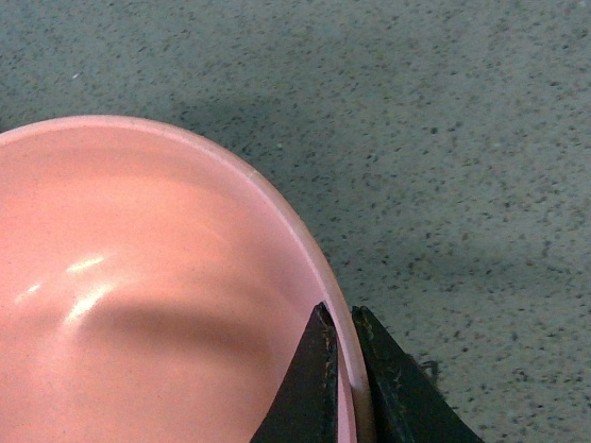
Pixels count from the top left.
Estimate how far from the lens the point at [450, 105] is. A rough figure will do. 0.20 m or so.
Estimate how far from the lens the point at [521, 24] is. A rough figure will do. 0.21 m or so.
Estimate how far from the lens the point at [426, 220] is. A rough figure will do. 0.19 m or so.
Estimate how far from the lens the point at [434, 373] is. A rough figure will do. 0.17 m or so.
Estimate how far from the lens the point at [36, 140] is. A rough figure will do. 0.10 m or so.
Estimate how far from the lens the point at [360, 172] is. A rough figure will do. 0.20 m or so.
